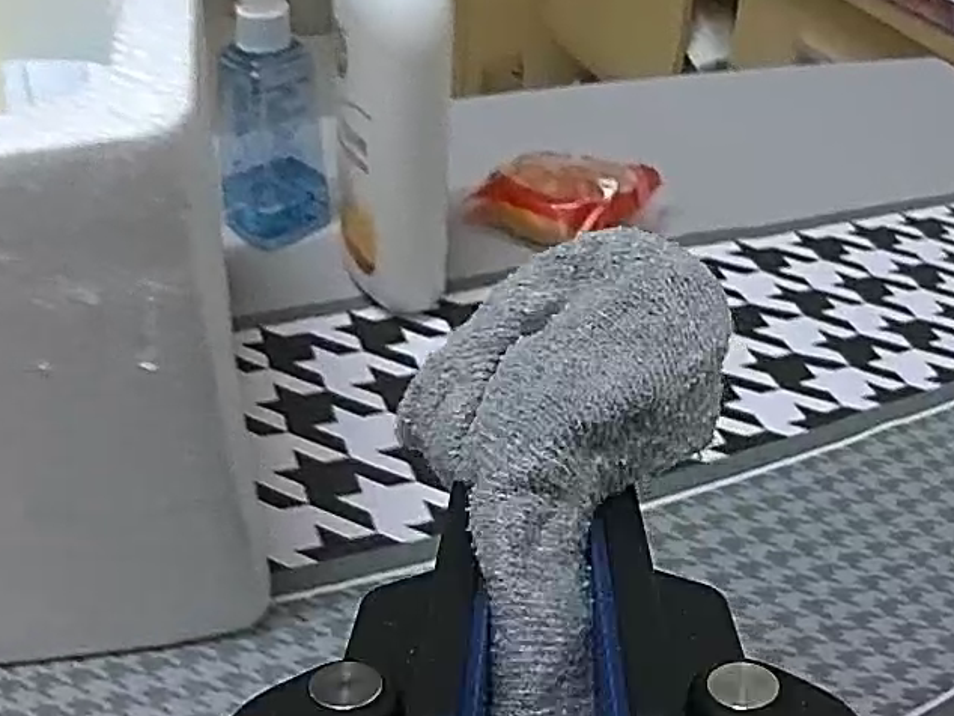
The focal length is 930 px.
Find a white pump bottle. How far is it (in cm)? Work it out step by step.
Position in the image: (393, 94)
Opposite edges: (342, 45), (452, 45)
Size in pixels = 452 − 342 = 110 px
Physical size ≈ 3.9 cm
Depth = focal length × physical size ÷ size in pixels = 930 × 3.9 ÷ 110 = 33.0 cm
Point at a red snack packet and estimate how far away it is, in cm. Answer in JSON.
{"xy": [571, 194], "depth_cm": 40.8}
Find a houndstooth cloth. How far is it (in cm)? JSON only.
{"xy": [909, 289], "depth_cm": 41.0}
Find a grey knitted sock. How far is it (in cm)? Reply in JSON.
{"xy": [578, 379], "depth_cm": 11.0}
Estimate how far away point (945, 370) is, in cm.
36.4
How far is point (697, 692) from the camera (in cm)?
7.9
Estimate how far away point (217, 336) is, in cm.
19.1
